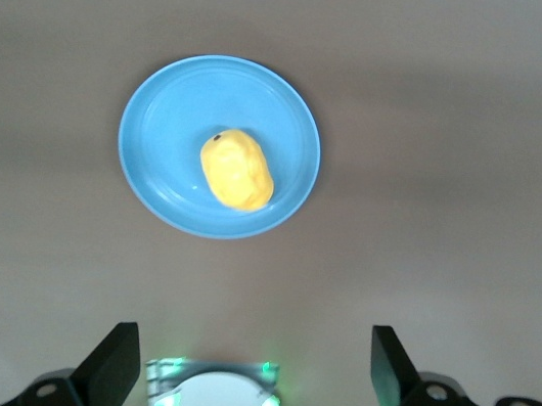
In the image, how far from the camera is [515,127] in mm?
393

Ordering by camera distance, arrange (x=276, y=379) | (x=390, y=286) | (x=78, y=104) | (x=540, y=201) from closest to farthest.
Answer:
(x=78, y=104) < (x=540, y=201) < (x=390, y=286) < (x=276, y=379)

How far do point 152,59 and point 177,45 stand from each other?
0.088 feet

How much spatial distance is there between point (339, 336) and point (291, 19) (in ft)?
1.364

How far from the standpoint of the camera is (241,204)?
0.388 metres

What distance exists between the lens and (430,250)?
1.560ft

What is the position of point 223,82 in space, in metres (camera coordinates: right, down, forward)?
(-0.044, -0.112, 0.363)

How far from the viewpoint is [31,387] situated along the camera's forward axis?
10.9cm

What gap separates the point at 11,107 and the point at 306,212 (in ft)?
1.023

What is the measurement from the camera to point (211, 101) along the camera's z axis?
0.374 m

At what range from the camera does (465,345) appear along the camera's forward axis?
567mm

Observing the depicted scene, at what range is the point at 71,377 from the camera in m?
0.118

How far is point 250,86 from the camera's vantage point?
14.36 inches

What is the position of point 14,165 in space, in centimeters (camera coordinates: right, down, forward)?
(-26.4, -3.9, 41.3)

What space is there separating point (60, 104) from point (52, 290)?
24.9 cm

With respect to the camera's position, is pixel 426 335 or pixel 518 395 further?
pixel 518 395

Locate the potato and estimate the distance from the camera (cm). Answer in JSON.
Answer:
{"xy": [234, 171], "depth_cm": 36.8}

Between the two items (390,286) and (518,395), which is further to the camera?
(518,395)
